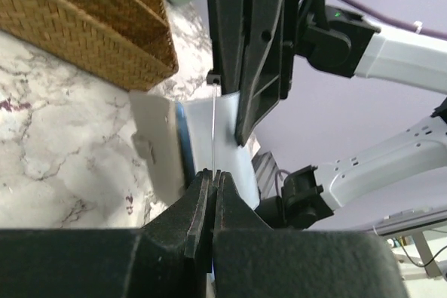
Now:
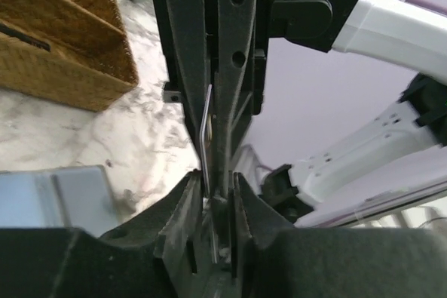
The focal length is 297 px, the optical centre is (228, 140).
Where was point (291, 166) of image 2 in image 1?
[317, 167]
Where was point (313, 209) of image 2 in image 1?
[333, 213]
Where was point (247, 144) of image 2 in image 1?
[267, 152]
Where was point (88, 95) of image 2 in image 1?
[133, 76]
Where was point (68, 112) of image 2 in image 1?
[112, 90]
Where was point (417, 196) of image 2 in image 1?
[437, 217]
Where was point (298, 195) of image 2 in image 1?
[322, 194]
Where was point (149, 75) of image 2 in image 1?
[183, 71]
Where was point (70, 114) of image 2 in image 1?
[114, 92]
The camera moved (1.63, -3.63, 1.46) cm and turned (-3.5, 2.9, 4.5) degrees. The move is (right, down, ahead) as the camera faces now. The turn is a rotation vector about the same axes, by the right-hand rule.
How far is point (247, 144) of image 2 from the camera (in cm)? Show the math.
Same point in image 1: (267, 152)
Lens distortion: small
With the camera's turn undone = (267, 152) rotated by (3.5, -2.9, -4.5) degrees = (252, 131)
Parallax in y = 131 - 144 = -13 px
Pixels from centre = 131 - 140 = -9 px
Depth = (focal length * move down - pixels from centre * move ahead) / parallax = (297 * (-3.63) - (-9) * 1.46) / (-13) = (-1078.11 - (-13.14)) / (-13) = -1064.97 / (-13) = 81.9 cm
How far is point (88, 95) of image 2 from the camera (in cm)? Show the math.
Same point in image 1: (133, 76)
Lens distortion: small
With the camera's turn undone = (133, 76) rotated by (3.5, -2.9, -4.5) degrees = (109, 64)
Parallax in y = 64 - 95 = -31 px
Pixels from centre = 64 - 140 = -76 px
Depth = (focal length * move down - pixels from centre * move ahead) / parallax = (297 * (-3.63) - (-76) * 1.46) / (-31) = (-1078.11 - (-110.96)) / (-31) = -967.15 / (-31) = 31.2 cm
